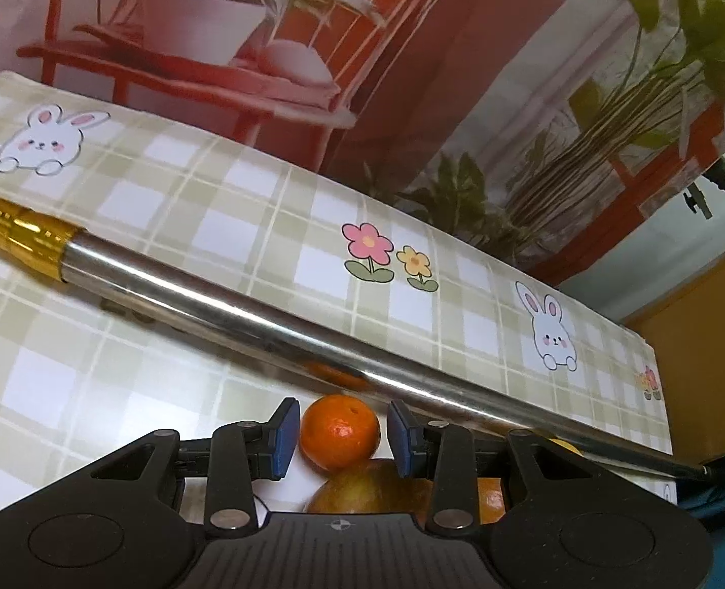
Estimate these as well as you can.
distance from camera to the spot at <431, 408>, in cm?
about 20.0 cm
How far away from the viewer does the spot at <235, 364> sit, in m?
about 0.180 m
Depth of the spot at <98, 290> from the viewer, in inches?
about 5.9 in
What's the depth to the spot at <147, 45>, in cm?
about 30.6 cm
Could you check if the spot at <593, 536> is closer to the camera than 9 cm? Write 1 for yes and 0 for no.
1
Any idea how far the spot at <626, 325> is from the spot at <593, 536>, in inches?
about 24.5 in
